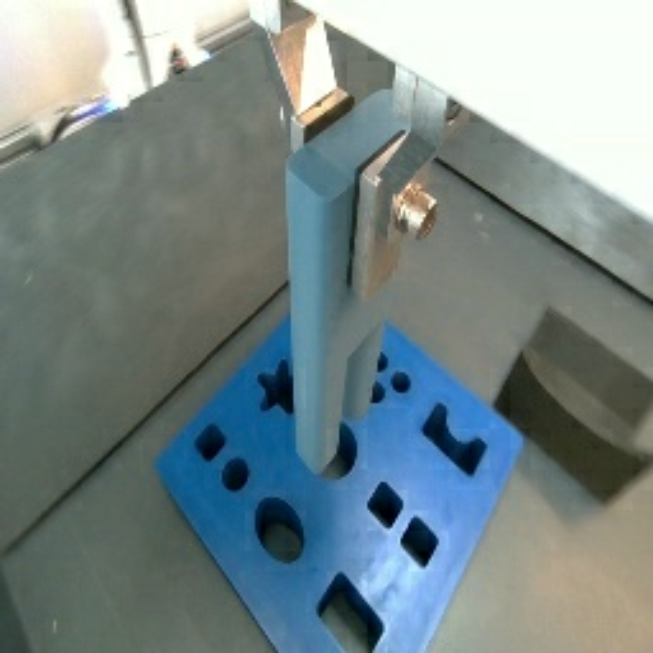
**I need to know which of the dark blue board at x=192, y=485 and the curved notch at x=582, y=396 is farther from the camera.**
I think the curved notch.

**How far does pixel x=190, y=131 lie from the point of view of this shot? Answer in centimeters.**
Roughly 42.8 cm from the viewpoint.

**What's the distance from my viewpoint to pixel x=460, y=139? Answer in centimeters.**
I'd estimate 60.6 cm.

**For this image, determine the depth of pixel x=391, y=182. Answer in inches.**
The depth is 4.4 in.

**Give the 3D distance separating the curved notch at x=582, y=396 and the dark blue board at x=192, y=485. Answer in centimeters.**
39.7 cm

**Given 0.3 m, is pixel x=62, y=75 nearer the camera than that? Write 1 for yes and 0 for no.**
0

